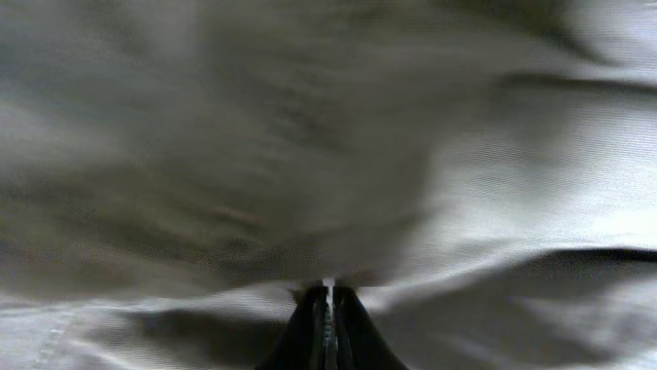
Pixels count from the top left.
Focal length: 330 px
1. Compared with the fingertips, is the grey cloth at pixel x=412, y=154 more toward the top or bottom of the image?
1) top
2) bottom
1
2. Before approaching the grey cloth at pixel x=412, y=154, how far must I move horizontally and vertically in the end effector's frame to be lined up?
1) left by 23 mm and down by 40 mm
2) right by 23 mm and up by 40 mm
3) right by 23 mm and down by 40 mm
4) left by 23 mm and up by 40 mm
2
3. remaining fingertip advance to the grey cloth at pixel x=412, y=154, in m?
0.014 m
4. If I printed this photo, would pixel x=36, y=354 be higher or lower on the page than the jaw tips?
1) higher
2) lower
2
